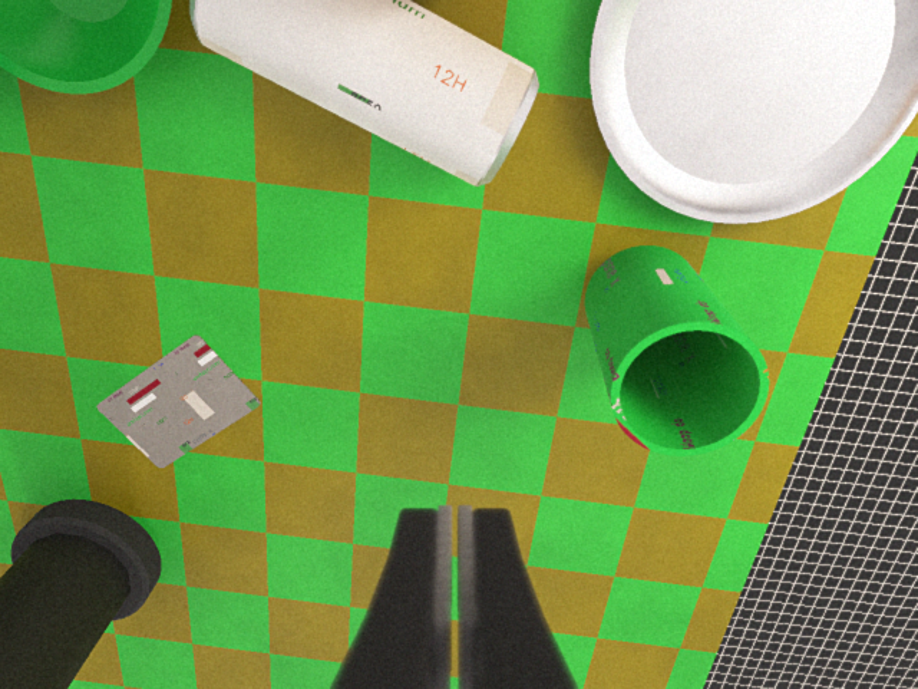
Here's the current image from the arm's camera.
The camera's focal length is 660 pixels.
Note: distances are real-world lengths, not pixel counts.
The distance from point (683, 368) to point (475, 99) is 6 inches.
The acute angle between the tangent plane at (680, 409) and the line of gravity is 0 deg.
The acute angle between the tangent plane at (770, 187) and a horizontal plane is 25 deg.
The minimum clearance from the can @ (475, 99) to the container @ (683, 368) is 3 inches.
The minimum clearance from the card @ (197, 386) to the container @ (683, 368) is 8 inches.
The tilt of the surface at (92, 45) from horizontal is 42 deg.
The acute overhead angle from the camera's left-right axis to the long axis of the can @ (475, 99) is 26 deg.
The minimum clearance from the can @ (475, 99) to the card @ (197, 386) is 6 inches.
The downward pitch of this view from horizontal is 64 deg.
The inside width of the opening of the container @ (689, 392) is 2 inches.
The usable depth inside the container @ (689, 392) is 4 inches.
